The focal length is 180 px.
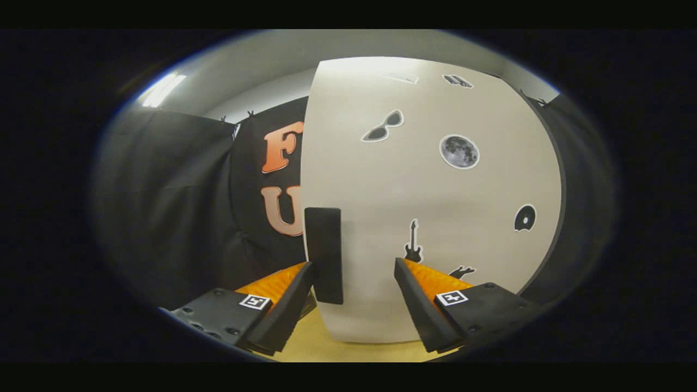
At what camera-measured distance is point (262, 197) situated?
0.975m

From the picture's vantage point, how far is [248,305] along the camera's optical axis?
0.067m

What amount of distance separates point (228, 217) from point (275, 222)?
0.383m

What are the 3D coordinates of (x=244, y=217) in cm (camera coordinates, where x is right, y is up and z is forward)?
(-71.2, -10.9, 102.1)

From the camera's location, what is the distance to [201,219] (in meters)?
0.797

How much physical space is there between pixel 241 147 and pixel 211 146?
237 mm

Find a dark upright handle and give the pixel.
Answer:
(324, 255)

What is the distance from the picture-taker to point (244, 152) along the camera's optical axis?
3.371 ft

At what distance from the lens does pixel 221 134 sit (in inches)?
37.42

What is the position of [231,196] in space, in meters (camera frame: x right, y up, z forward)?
(-0.838, 0.054, 1.026)

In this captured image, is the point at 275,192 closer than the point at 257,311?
No

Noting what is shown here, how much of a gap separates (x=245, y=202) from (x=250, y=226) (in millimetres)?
181

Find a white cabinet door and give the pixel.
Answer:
[430, 196]

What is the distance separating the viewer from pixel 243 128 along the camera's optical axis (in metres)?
1.055

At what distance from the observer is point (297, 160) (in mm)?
904

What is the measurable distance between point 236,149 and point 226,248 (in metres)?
0.800

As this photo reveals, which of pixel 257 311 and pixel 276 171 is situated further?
pixel 276 171

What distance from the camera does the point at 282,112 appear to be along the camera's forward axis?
95.3 cm

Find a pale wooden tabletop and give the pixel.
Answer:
(321, 348)
